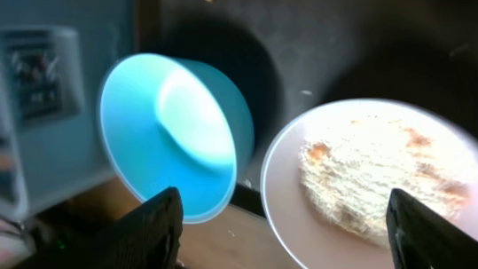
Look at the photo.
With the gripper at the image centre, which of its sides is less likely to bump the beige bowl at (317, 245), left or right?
left
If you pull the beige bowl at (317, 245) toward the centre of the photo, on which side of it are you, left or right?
left
